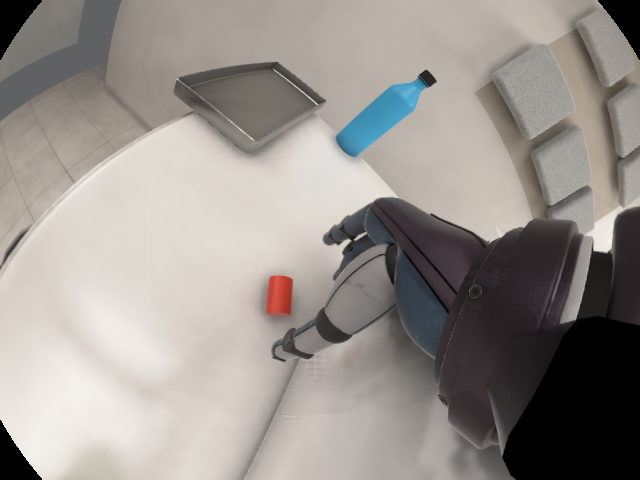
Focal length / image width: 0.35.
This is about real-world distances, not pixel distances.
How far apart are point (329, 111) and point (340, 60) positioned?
0.634 ft

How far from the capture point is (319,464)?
7.8 cm

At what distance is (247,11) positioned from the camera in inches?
17.94

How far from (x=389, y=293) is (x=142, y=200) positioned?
196mm

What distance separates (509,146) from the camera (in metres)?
0.525

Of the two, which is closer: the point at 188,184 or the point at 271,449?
the point at 271,449

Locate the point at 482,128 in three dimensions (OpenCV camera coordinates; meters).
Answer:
(0.545, -0.374, 0.534)

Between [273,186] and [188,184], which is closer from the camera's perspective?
[188,184]

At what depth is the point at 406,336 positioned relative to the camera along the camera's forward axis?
4.43 inches

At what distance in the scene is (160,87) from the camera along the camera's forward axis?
0.745 metres

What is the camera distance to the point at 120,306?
0.106 m

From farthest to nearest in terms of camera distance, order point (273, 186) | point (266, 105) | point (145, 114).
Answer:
point (145, 114) → point (266, 105) → point (273, 186)

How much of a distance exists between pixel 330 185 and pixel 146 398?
327 mm

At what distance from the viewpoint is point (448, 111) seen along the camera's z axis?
1.802 feet

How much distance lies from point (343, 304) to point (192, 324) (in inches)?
4.90

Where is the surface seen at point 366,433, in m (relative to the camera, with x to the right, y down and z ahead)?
(0.024, 0.098, 0.080)

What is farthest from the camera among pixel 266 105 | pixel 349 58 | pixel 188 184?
pixel 349 58

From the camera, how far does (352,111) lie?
667 millimetres

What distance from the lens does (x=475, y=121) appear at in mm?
530

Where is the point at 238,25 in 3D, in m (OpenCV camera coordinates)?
(-0.302, -0.795, 0.502)

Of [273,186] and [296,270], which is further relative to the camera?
[273,186]

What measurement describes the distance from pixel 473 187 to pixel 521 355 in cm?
90.6

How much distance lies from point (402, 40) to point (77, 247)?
2.699ft
